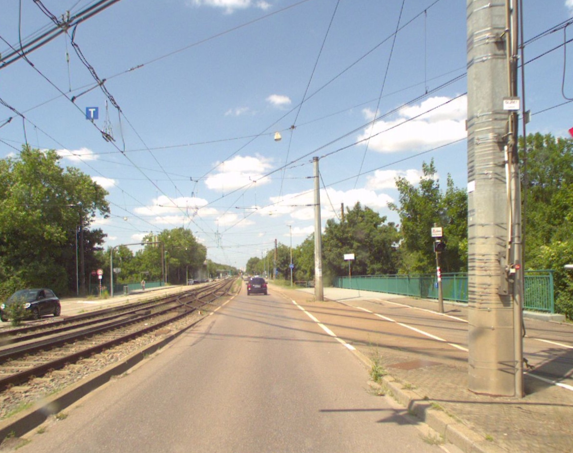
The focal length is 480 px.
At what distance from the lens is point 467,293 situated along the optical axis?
6.18 metres

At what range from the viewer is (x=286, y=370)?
754 cm

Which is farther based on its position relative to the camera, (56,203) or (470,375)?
(56,203)

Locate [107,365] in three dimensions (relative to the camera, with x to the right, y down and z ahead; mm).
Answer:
(-2890, 2193, 7288)

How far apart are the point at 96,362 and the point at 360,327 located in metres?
8.01

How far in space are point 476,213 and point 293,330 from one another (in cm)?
842

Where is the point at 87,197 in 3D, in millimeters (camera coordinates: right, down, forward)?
(-24278, -3424, 56936)

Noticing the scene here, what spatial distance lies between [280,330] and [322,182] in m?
21.6

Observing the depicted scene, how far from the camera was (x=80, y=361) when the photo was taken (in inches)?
358

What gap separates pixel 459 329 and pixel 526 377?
5.74 metres

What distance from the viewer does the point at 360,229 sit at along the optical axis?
54399mm

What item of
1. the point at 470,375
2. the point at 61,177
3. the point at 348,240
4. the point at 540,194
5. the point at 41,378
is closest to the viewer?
the point at 470,375

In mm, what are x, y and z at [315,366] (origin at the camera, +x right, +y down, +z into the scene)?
(467, 2330, 7867)

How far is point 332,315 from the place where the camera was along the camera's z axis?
1785 centimetres

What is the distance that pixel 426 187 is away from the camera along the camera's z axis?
997 inches

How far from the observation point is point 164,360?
8567 mm

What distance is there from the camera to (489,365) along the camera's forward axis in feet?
19.0

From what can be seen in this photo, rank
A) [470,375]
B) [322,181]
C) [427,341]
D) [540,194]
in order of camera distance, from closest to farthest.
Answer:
[470,375]
[427,341]
[322,181]
[540,194]

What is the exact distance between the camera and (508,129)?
5842 millimetres

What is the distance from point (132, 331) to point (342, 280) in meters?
40.5

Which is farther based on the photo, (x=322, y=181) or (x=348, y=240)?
(x=348, y=240)

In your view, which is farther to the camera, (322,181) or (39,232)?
(39,232)

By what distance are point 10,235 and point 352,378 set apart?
200 ft
